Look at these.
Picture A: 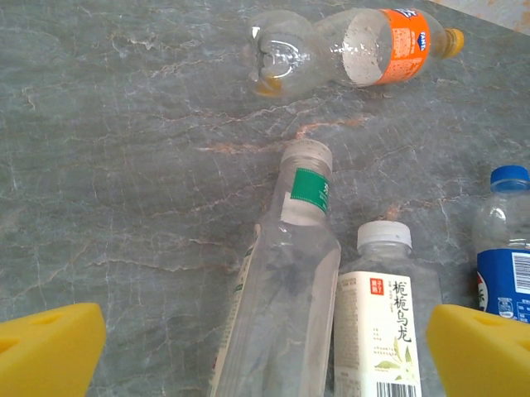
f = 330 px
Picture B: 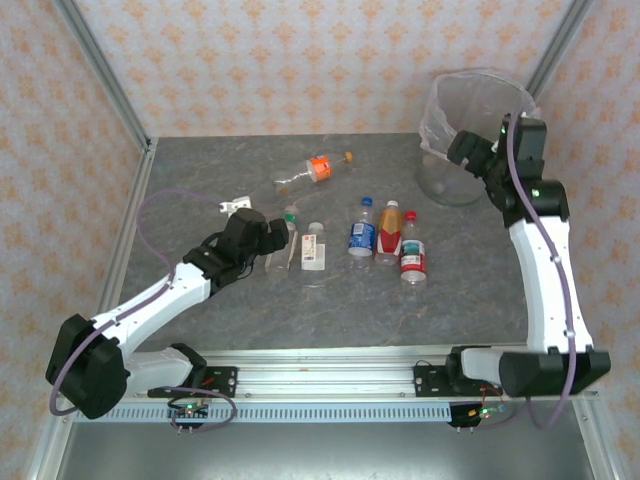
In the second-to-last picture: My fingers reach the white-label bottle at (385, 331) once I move 3.0 inches to the right, 3.7 inches down and 3.2 inches forward.
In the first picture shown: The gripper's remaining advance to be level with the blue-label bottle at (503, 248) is 6.2 inches.
